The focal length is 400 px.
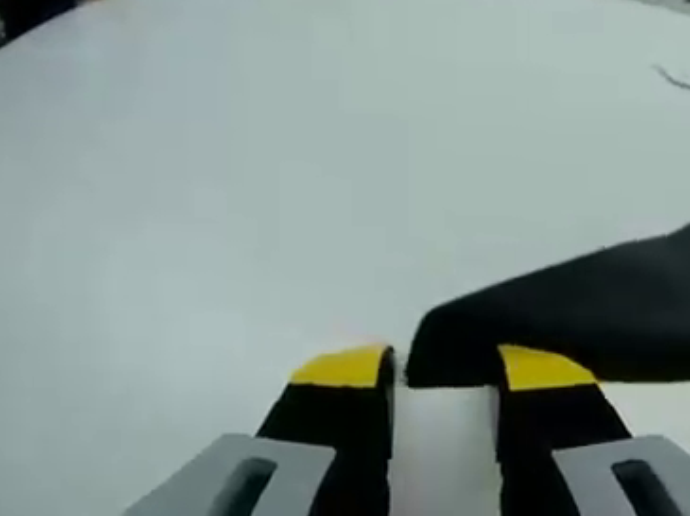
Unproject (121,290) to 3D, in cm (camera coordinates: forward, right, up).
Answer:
(16.7, -10.5, -2.0)

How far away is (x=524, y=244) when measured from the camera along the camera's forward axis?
0.535 feet

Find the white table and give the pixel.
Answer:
(197, 150)

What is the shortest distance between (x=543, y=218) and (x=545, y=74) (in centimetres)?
19.6

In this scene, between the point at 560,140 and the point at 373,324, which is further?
the point at 560,140

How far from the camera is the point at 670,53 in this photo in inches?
13.35

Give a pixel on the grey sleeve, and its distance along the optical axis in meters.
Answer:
(670, 303), 0.120 meters

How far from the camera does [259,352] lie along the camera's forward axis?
0.470 ft

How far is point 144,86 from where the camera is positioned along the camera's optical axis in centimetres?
33.4

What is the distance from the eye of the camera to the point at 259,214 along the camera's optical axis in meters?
0.193

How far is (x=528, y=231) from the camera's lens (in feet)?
0.551

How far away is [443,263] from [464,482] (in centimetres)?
8.9

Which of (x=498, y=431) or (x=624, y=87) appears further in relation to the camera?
(x=624, y=87)

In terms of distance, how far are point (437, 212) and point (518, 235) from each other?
0.039 m

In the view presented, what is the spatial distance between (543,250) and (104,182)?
0.846 feet

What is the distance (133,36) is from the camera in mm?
498

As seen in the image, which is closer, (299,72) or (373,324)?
(373,324)

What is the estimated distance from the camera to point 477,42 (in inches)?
13.66

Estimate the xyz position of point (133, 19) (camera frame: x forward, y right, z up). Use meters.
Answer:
(0.612, -0.451, 0.422)
